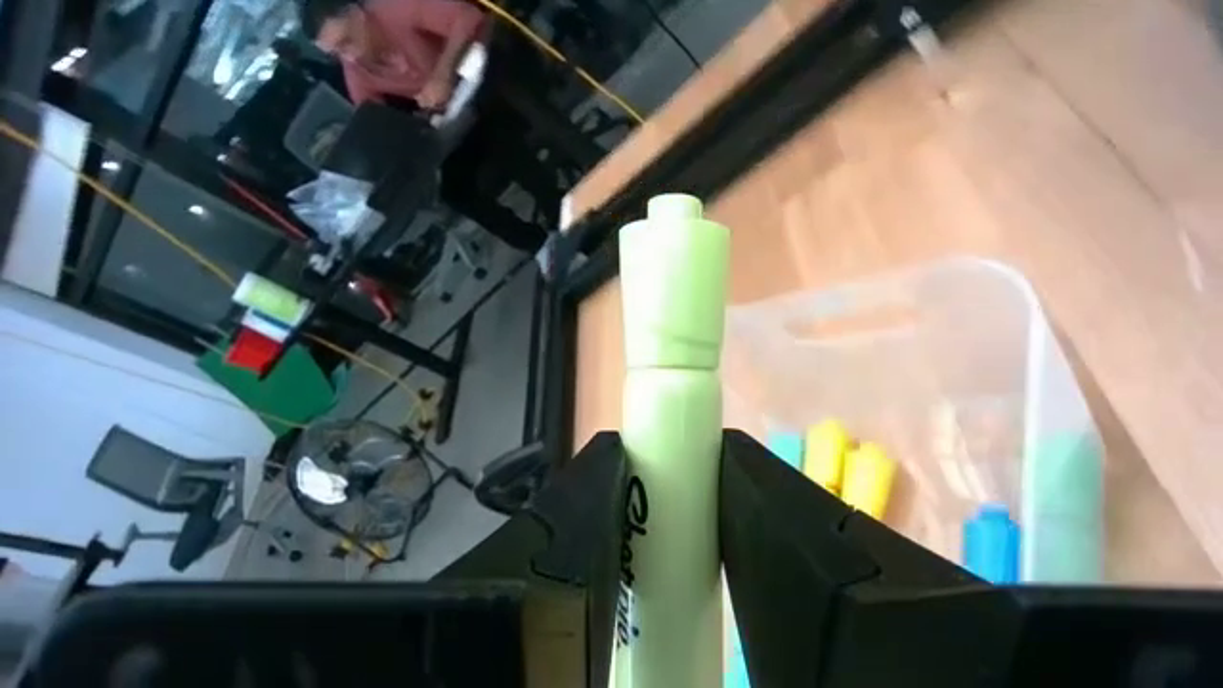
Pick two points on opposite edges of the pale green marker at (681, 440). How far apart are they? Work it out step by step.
Real span ≈ 1.5 cm
Edges: (622, 440), (721, 440)
Span in pixels = 721 - 622 = 99 px
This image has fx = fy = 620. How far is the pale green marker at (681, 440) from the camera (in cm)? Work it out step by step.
Depth = focal length * real span / span in pixels = 620 * 1.5 / 99 = 9.4 cm
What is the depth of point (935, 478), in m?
0.239
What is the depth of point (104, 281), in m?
3.992
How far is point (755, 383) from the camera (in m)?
0.300
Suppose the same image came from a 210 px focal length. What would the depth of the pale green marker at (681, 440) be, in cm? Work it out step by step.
Depth = focal length * real span / span in pixels = 210 * 1.5 / 99 = 3.2 cm
